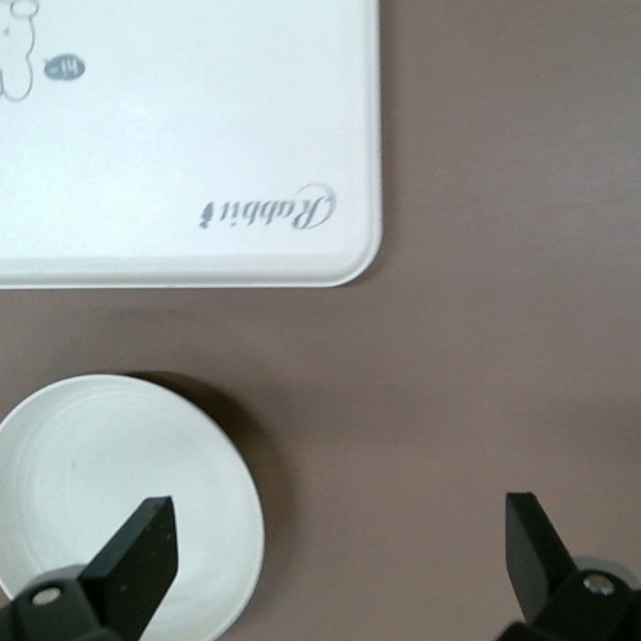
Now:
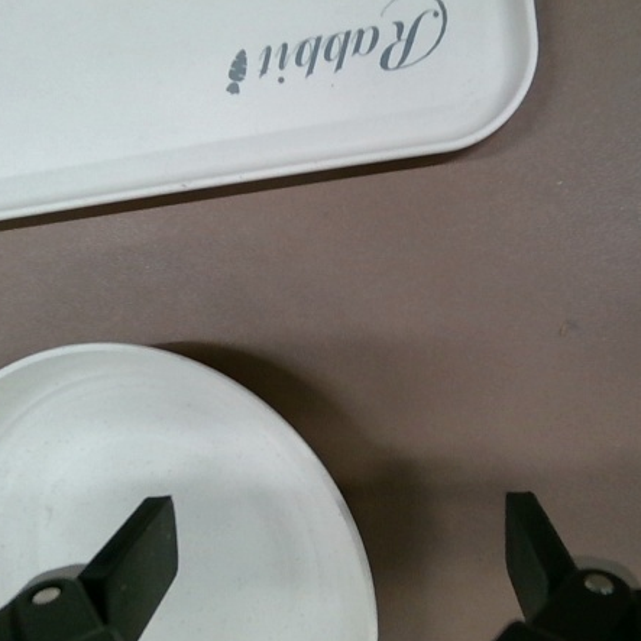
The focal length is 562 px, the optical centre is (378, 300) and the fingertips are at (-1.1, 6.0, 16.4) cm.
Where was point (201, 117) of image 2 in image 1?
[183, 240]
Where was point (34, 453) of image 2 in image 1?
[65, 429]
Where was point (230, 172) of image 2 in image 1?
[201, 281]
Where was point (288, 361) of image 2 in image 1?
[229, 391]
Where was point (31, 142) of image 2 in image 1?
[72, 238]
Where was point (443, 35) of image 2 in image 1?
[332, 213]
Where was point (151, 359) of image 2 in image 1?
[144, 385]
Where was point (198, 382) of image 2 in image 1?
[175, 402]
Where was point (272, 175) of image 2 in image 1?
[226, 286]
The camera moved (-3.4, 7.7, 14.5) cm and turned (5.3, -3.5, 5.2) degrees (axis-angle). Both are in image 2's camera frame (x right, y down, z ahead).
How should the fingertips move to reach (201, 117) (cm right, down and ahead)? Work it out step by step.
Match in image 1: (183, 240)
Lens distortion: small
Corrected for the turn = (183, 240) rotated by (-5.3, 3.5, -5.2) degrees = (219, 309)
Disparity in y = 309 - 117 = 192 px
Pixels from centre = 309 - 300 = 9 px
Depth = (focal length * move down - pixels from centre * move ahead) / disparity = (562 * 7.7 - 9 * 14.5) / 192 = (4327.4 - 130.5) / 192 = 4196.9 / 192 = 21.9 cm
Right of the camera = (x - centre x) * depth / focal length = (201 - 378) * 21.9 / 562 = -6.9 cm
Down from the camera = (y - centre y) * depth / focal length = (117 - 300) * 21.9 / 562 = -7.1 cm
Offset = (right, down, depth) - fingertips = (-6.9, -7.1, 21.9) - (-1.1, 6.0, 16.4) = (-5.8, -13.1, 5.5) cm
Between the fingers? no
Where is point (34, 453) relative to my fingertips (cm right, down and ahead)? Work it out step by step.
Match in image 1: (65, 429)
Lens distortion: small
Corrected for the turn = (65, 429) rotated by (-5.3, 3.5, -5.2) degrees = (116, 507)
Disparity in x = 116 - 34 = 82 px
Pixels from centre = 116 - 378 = -262 px
Depth = (focal length * move right - pixels from centre * move ahead) / disparity = (562 * (-3.4) - (-262) * 14.5) / 82 = (-1910.8 - (-3799)) / 82 = 1888.2 / 82 = 23.0 cm
Right of the camera ≈ -14.3 cm
Down from the camera ≈ 6.4 cm
Offset = (right, down, depth) - fingertips = (-14.3, 6.4, 23.0) - (-1.1, 6.0, 16.4) = (-13.2, 0.4, 6.6) cm
Between the fingers? no
